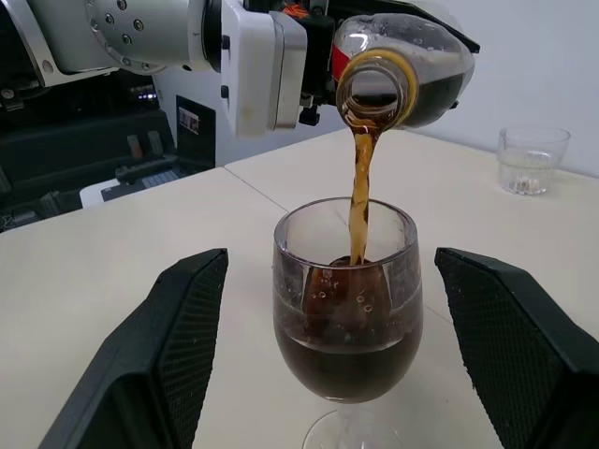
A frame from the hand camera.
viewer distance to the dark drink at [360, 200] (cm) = 16.2
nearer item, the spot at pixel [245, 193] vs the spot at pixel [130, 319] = spot at pixel [130, 319]
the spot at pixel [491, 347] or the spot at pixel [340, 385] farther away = spot at pixel [340, 385]
